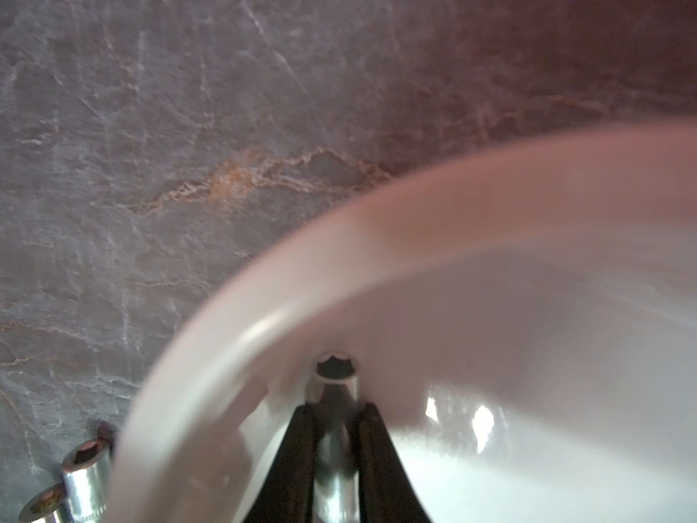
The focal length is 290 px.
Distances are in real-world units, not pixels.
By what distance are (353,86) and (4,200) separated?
13.4 centimetres

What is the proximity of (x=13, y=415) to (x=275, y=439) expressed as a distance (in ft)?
0.43

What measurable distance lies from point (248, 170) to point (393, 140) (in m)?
0.04

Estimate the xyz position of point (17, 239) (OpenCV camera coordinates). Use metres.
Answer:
(-0.128, -0.008, 0.106)

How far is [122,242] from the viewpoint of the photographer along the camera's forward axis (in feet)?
0.33

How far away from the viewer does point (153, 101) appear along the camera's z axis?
0.09 metres

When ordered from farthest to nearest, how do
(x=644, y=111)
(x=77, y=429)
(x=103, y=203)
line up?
(x=77, y=429)
(x=103, y=203)
(x=644, y=111)

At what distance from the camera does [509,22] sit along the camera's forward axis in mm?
73

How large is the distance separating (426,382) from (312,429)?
3.7 centimetres

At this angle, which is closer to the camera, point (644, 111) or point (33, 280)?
point (644, 111)

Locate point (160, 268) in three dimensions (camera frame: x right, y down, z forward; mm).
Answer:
(-67, 2, 101)

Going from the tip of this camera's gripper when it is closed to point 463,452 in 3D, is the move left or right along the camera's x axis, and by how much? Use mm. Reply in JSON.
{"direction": "right", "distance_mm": 42}

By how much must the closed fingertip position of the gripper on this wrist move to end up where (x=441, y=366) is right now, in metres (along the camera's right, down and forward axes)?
(0.032, -0.019, -0.003)

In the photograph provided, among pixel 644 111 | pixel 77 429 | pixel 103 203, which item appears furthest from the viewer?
pixel 77 429

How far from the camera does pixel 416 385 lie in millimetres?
94

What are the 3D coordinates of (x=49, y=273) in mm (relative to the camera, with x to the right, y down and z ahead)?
(-116, 4, 107)

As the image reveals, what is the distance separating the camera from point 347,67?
8.0cm

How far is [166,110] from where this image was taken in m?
0.09

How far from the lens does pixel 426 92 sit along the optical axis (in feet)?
0.26

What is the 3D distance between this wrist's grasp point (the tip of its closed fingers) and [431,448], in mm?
33

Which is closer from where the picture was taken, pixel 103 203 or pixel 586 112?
pixel 586 112

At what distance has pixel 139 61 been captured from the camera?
8.6 cm

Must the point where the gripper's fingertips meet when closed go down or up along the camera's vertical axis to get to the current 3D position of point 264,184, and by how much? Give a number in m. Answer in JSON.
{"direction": "up", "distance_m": 0.072}

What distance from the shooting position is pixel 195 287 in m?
0.10

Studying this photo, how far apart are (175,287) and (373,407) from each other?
3.06 inches

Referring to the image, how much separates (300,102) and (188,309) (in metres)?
0.08

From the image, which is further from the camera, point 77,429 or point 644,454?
point 77,429
